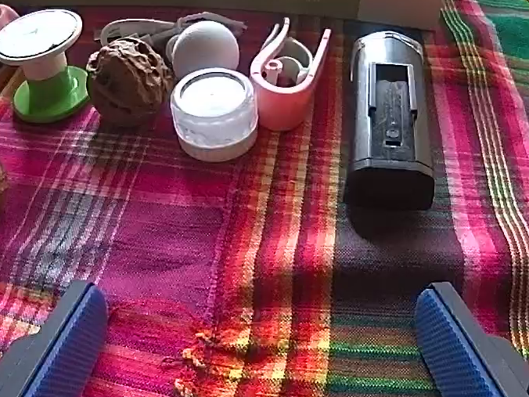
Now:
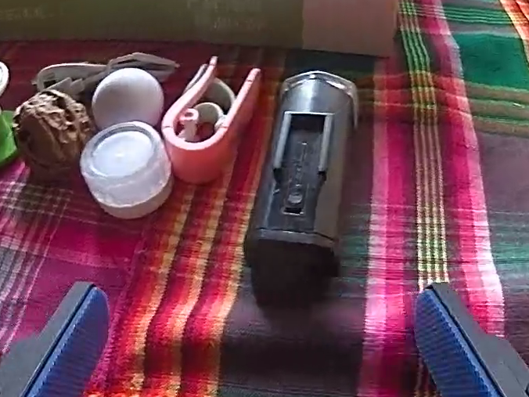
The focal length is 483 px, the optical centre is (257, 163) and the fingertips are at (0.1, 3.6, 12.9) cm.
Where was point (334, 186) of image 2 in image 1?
[423, 125]
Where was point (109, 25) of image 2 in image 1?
out of view
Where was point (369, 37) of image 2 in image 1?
[420, 11]
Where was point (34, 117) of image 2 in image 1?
[119, 59]
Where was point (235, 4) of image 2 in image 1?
out of view
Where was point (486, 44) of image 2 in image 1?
[515, 25]
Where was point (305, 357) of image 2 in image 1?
[412, 281]
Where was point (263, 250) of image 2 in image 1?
[367, 180]
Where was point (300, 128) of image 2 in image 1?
[384, 77]
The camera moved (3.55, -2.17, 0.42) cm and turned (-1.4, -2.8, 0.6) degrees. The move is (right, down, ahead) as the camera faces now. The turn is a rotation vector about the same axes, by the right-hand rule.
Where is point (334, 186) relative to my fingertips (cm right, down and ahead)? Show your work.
Match in image 1: (423, 125)
Lens distortion: small
Without the rotation = (423, 125) rotated by (1.4, 2.8, -0.6) degrees = (450, 110)
Shift in x = 450 − 334 = 116 px
Pixels from centre = 450 − 257 = 193 px
Depth = (focal length × move right − pixels from centre × move ahead) / shift = (483 × 3.55 − 193 × 0.42) / 116 = (1714.65 − 81.06) / 116 = 1633.59 / 116 = 14.1 cm
Right of the camera = (x − centre x) × depth / focal length = (334 − 257) × 14.1 / 483 = 2.2 cm
Down from the camera = (y − centre y) × depth / focal length = (186 − 163) × 14.1 / 483 = 0.7 cm
From the fingertips = (right, down, depth) − fingertips = (2.2, 0.7, 14.1) − (0.1, 3.6, 12.9) = (2.1, -2.9, 1.2) cm
Between the fingers? no
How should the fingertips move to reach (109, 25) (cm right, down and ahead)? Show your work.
Match in image 1: out of view, so can't triangulate
Estimated depth ≈ 20.7 cm
Right of the camera ≈ -6.8 cm
Down from the camera ≈ -6.3 cm
From the fingertips = (right, down, depth) − fingertips = (-6.8, -6.3, 20.7) − (0.1, 3.6, 12.9) = (-6.9, -9.9, 7.8) cm
Between the fingers? no
